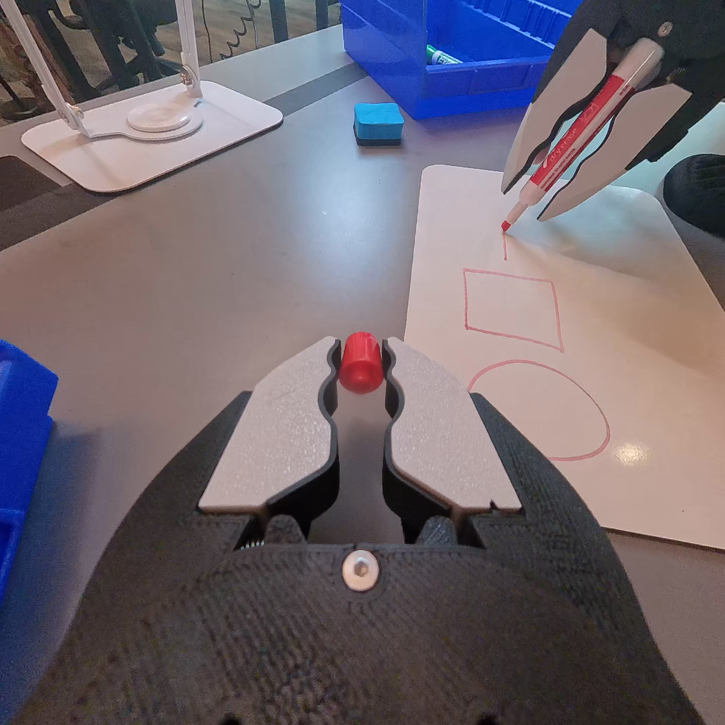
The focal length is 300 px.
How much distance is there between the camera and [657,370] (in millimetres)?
195

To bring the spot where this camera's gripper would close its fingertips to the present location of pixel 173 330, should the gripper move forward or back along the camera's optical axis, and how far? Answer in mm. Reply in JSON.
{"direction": "forward", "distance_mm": 52}

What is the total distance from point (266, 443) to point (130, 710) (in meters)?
0.046

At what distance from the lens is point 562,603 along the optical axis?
4.7 centimetres

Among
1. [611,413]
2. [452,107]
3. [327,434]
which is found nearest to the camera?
[327,434]

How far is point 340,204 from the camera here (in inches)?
10.82

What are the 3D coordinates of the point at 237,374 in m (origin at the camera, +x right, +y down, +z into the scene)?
(-0.075, 0.007, 0.182)

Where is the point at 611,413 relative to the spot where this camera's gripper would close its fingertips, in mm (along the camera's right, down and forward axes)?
(146, 39, 33)

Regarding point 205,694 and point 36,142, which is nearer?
point 205,694

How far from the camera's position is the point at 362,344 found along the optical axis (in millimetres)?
128

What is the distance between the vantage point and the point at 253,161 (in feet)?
1.008

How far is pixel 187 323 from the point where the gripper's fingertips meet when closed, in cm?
12.8

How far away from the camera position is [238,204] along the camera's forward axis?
0.884 feet

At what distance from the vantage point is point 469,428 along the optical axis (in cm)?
8.3

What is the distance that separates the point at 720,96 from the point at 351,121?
1.043 feet

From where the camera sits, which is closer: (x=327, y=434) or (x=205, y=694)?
(x=205, y=694)

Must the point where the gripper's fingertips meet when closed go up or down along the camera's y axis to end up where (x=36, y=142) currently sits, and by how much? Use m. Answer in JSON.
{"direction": "up", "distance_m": 0.206}

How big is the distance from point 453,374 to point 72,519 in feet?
0.675

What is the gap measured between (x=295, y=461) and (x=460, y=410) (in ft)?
0.159

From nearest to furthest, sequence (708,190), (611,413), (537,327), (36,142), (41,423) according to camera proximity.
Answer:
(41,423)
(611,413)
(537,327)
(708,190)
(36,142)

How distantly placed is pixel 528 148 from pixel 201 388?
0.280 meters

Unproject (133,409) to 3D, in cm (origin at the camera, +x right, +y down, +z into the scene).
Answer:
(-12.6, 2.6, 16.8)

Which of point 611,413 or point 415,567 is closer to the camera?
point 415,567

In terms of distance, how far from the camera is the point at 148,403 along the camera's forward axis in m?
0.170

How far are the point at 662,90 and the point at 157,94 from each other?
0.486 m

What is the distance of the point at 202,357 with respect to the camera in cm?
18.7

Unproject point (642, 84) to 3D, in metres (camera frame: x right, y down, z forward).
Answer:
(0.175, -0.174, 0.190)
